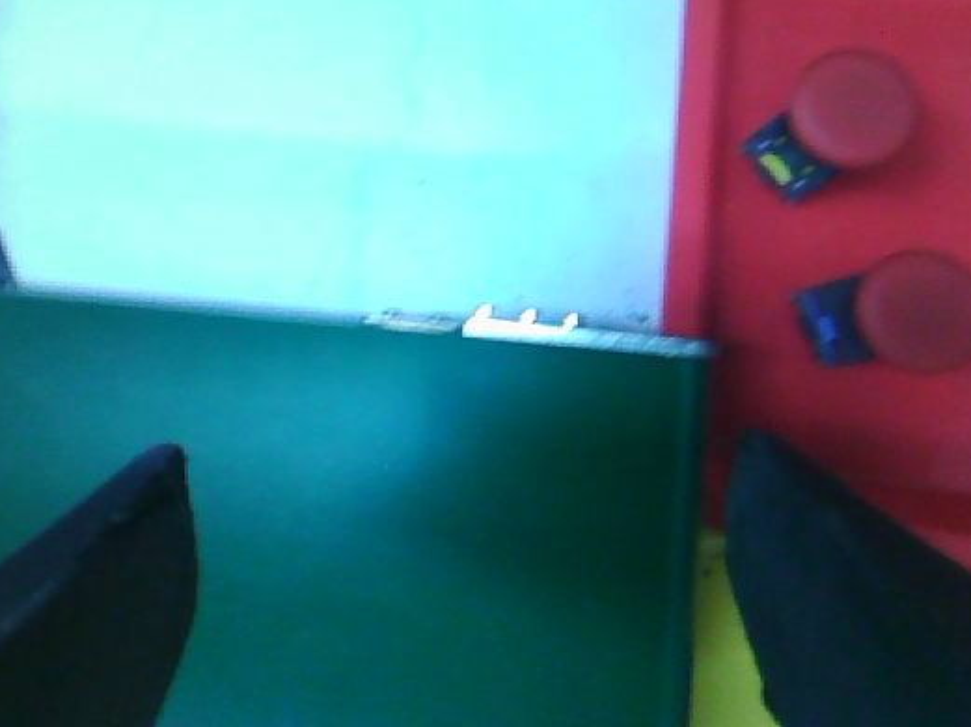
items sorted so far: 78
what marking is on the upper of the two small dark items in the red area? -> it has a yellow-green patch on its dark surface.
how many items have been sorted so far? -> 78 items
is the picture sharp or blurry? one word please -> blurry
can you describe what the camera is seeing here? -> the view looks down on several brightly coloured areas, with a big green one, a pale washed-out one, a red one and a bit of yellow. two small dark items with round red tops sit on the red part. dark gripper fingers come in from the lower left and lower right.
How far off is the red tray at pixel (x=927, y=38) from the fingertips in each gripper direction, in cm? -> 17.5 cm right, 2.5 cm up, 26.5 cm forward
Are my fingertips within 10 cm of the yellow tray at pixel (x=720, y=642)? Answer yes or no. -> no
